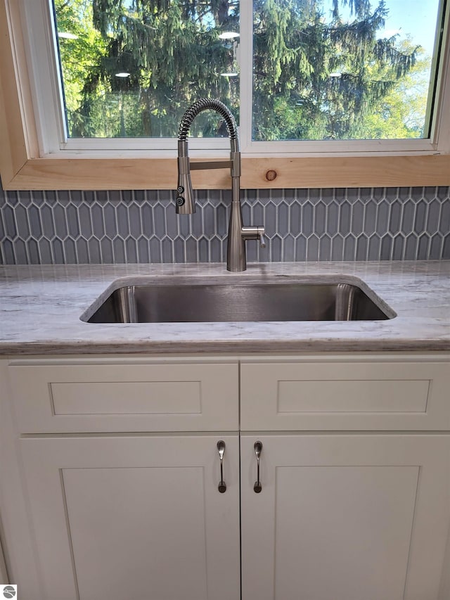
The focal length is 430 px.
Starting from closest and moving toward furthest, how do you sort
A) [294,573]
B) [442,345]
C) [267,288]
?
1. [442,345]
2. [294,573]
3. [267,288]

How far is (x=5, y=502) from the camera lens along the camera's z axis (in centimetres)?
99

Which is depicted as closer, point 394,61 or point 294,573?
point 294,573

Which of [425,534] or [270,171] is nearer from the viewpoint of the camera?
[425,534]

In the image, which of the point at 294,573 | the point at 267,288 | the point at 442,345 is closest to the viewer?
the point at 442,345

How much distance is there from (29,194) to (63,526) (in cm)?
99

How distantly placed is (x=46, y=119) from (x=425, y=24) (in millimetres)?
1221

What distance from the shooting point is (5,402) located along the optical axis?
931 mm

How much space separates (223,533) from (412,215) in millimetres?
1117

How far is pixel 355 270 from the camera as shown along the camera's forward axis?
136cm

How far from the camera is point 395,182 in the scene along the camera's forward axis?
4.51 feet

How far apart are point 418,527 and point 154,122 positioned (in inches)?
53.7

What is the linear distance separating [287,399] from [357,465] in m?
0.23

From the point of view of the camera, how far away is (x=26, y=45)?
1.31m

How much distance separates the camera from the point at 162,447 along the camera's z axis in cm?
95

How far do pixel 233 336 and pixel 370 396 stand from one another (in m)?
0.32

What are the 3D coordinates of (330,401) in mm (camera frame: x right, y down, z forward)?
(225, 218, 923)

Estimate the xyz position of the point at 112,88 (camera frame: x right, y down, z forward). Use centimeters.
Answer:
(-36, -68, 138)

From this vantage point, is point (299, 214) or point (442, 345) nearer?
point (442, 345)

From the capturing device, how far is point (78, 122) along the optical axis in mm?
1414

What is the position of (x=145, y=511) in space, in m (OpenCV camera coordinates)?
(-0.18, 0.49, 1.00)

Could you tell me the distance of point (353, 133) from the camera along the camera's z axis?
1416mm

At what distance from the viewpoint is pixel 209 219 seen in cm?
144
